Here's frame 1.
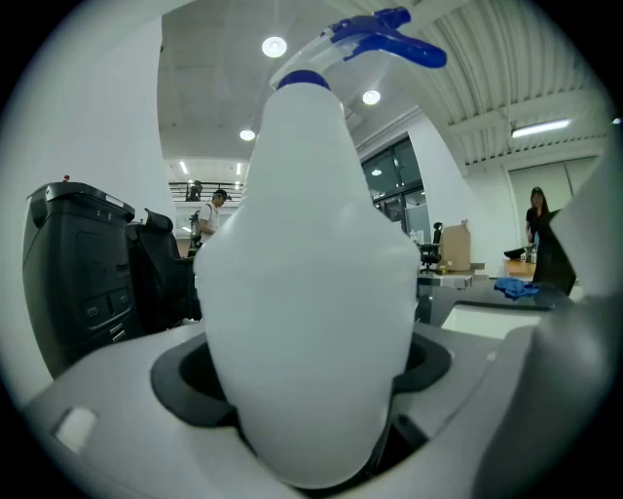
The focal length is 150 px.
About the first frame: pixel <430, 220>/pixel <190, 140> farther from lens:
pixel <190, 140>
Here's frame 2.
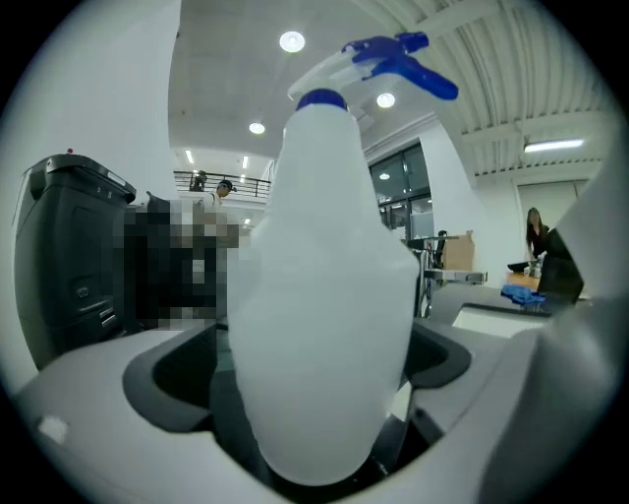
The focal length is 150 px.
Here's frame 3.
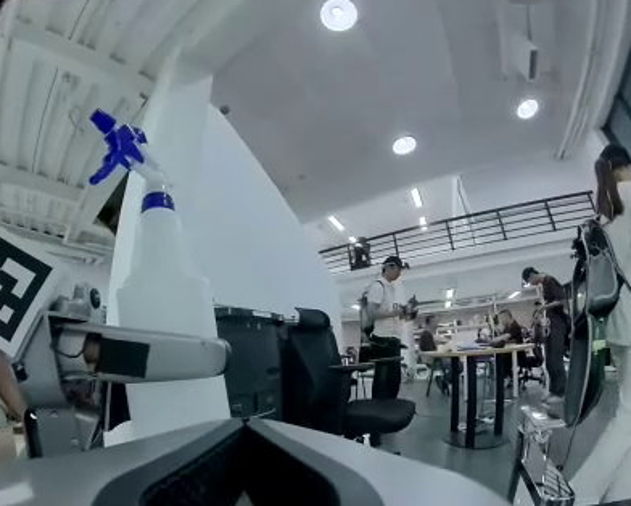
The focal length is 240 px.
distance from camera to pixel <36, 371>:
0.06 m
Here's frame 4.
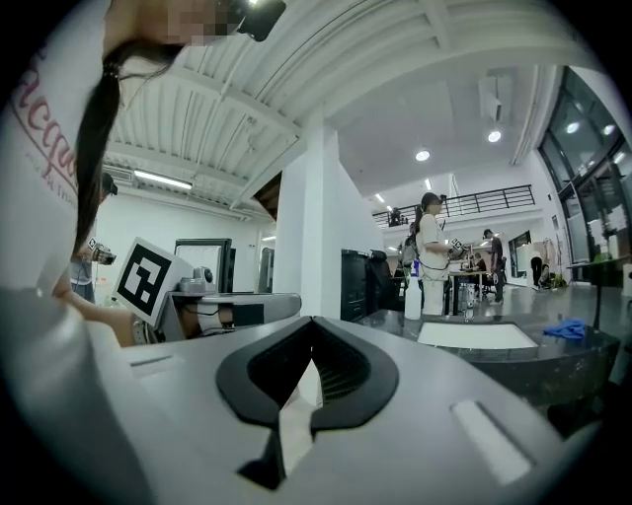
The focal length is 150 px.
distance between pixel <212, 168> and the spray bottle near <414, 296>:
3.30 m
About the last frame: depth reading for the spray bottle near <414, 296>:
0.62 m
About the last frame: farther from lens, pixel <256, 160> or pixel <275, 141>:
pixel <256, 160>
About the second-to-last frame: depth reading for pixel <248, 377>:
1.01 m
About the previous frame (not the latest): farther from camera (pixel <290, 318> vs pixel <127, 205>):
pixel <290, 318>
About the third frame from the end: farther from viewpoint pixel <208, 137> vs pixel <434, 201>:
pixel <208, 137>
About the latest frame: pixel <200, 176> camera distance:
2.15 m
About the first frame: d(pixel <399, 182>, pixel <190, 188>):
7.59 m
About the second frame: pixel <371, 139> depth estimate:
4.35 m
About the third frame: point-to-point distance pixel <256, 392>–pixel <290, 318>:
0.53 m
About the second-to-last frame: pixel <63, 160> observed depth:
1.53 m
